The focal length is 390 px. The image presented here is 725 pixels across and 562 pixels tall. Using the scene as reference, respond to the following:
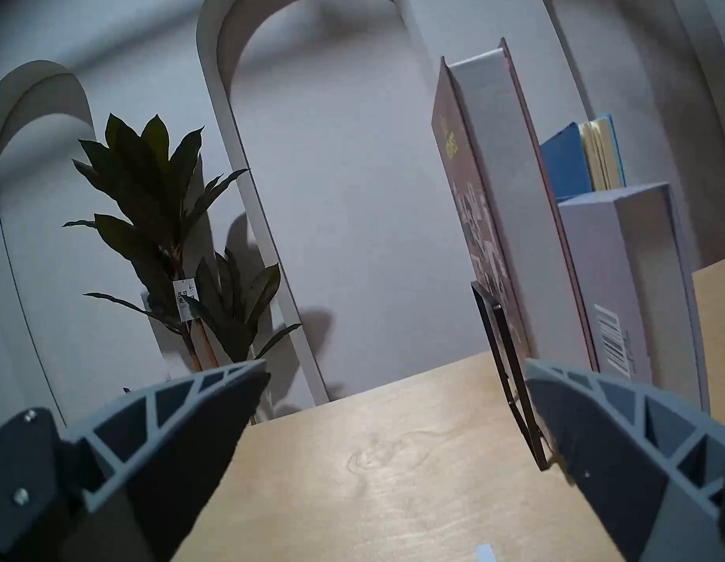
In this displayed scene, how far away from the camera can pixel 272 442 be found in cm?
52.0

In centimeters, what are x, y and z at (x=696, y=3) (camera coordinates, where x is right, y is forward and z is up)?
(144.6, 120.4, 120.9)

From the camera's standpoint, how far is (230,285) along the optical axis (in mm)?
1272

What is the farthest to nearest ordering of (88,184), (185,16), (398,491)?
(88,184), (185,16), (398,491)

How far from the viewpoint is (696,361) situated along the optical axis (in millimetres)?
161

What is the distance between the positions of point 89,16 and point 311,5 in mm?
925

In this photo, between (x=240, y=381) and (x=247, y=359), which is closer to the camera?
(x=240, y=381)

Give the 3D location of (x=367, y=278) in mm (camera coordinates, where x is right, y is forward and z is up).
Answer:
(15, 1559, 10)

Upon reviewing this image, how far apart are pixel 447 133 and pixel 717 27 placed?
1919mm

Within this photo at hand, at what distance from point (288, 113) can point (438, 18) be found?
683 millimetres

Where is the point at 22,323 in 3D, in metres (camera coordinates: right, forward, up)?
(-1.587, 1.638, -0.211)

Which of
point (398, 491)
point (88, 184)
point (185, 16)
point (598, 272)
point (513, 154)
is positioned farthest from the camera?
point (88, 184)

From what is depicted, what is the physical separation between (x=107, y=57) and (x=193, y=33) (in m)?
0.37

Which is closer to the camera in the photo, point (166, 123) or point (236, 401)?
point (236, 401)

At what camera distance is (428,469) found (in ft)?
1.12

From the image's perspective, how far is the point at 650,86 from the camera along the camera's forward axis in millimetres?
1397

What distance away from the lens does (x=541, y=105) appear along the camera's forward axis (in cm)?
126.6

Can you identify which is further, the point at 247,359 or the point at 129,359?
the point at 129,359

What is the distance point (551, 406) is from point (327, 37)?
1726mm

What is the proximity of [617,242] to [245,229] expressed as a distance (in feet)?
4.40

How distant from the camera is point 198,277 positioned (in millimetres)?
1238

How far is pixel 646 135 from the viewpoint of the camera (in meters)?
1.42

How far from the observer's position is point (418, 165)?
149.5cm
